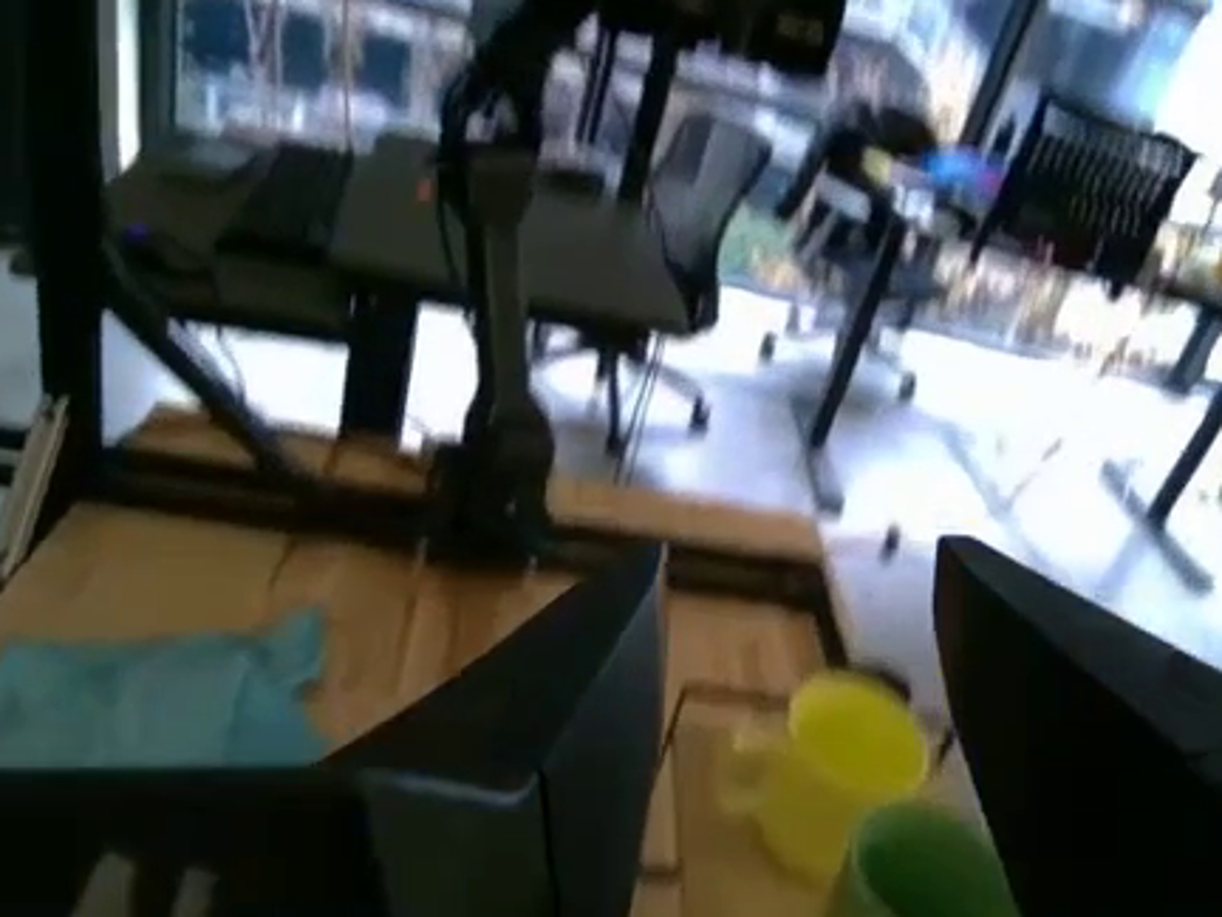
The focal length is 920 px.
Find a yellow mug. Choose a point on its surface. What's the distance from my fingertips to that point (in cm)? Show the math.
Where the fingertips would meet: pixel (816, 575), depth ≈ 10.9 cm
Yellow mug: pixel (813, 774), depth ≈ 51.7 cm
Forward = object depth - fingertip depth = 51.7 - 10.9 = 40.8 cm
Right of the fingertips ≈ 3.8 cm
Down from the fingertips ≈ 18.2 cm
Straight-line distance = √(forward² + right² + down²) = √(40.8² + 3.8² + 18.2²) = 44.8 cm
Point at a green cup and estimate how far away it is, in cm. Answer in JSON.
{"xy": [920, 878], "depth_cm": 47.4}
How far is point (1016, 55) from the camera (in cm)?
401.7
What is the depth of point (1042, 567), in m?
3.111
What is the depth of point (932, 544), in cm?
302.8
